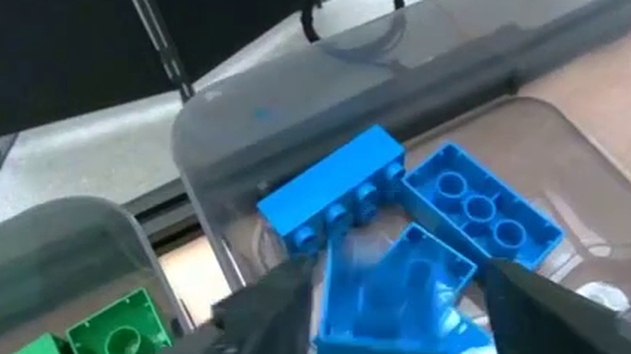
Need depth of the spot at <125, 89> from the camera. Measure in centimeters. 134
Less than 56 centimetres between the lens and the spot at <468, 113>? Yes
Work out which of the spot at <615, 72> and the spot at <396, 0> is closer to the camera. spot at <615, 72>
